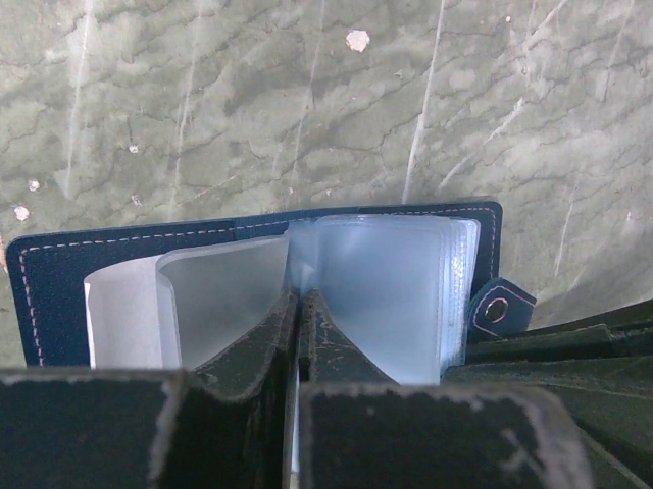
The surface at [334, 237] is at a depth of 14.3 cm.
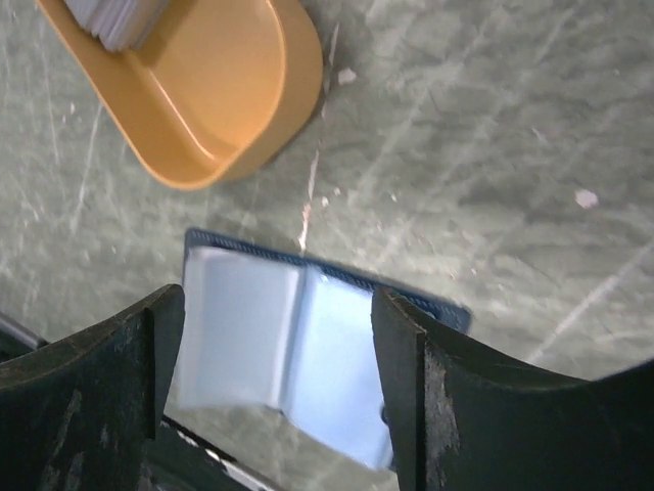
The surface at [274, 243] is at a depth of 24.7 cm.
